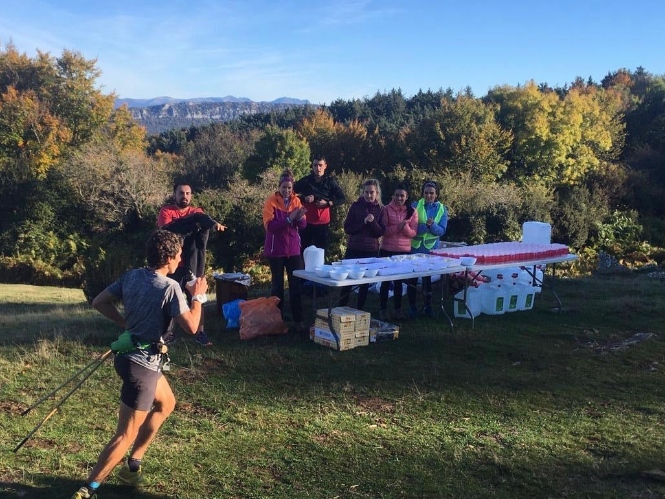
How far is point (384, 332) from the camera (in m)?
7.812
